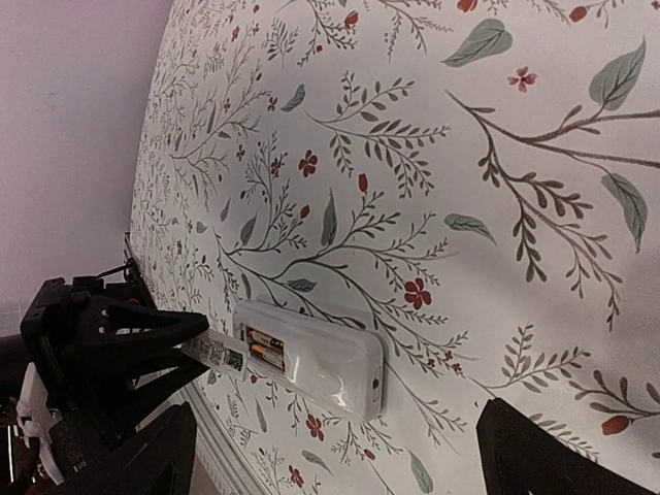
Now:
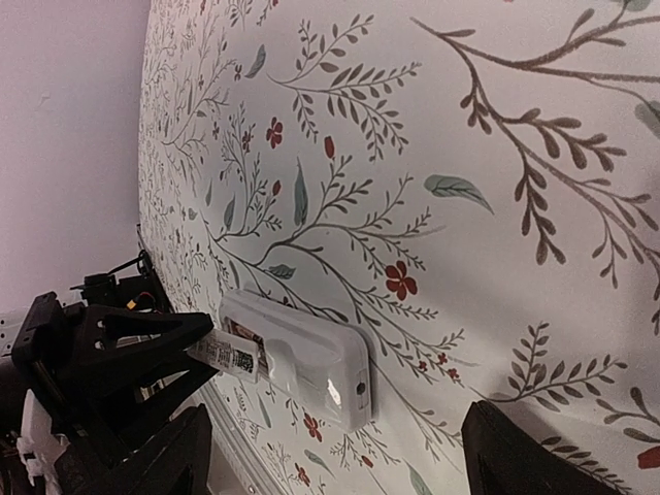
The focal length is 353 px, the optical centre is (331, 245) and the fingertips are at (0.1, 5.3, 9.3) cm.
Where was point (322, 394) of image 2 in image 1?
[341, 388]
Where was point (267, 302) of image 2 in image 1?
[283, 311]
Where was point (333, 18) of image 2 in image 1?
[377, 76]
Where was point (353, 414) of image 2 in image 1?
[367, 405]
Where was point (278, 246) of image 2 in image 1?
[301, 263]
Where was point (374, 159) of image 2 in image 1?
[404, 197]
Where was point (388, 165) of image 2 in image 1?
[415, 203]
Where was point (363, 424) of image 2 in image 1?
[370, 418]
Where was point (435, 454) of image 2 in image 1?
[436, 439]
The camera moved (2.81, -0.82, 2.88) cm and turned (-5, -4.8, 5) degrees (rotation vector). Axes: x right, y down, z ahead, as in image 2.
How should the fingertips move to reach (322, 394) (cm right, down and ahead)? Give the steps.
In image 1: (341, 388)
Lens distortion: small
With the camera's turn undone = (341, 388) rotated by (5, 4.8, -5) degrees = (381, 352)
Disparity in x = 381 - 322 = 59 px
Pixels from centre = 381 - 331 = 50 px
Depth = (focal length · move right - pixels from centre · move ahead) / disparity = (353 · 2.81 - 50 · 2.88) / 59 = (991.93 - 144) / 59 = 847.93 / 59 = 14.4 cm
Right of the camera ≈ -0.4 cm
Down from the camera ≈ 6.5 cm
From the fingertips = (right, down, depth) - fingertips = (-0.4, 6.5, 14.4) - (0.1, 5.3, 9.3) = (-0.5, 1.2, 5.1) cm
Between the fingers? no
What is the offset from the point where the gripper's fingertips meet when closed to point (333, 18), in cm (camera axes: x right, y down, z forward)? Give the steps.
In image 1: (377, 76)
Lens distortion: noticeable, but triangulation still works here
With the camera's turn undone = (377, 76) rotated by (5, 4.8, -5) degrees = (393, 29)
Disparity in x = 393 - 333 = 60 px
Pixels from centre = 393 - 331 = 62 px
Depth = (focal length · move right - pixels from centre · move ahead) / disparity = (353 · 2.81 - 62 · 2.88) / 60 = (991.93 - 178.56) / 60 = 813.37 / 60 = 13.6 cm
Right of the camera ≈ 0.1 cm
Down from the camera ≈ -10.2 cm
From the fingertips = (right, down, depth) - fingertips = (0.1, -10.2, 13.6) - (0.1, 5.3, 9.3) = (0.0, -15.5, 4.3) cm
Between the fingers? no
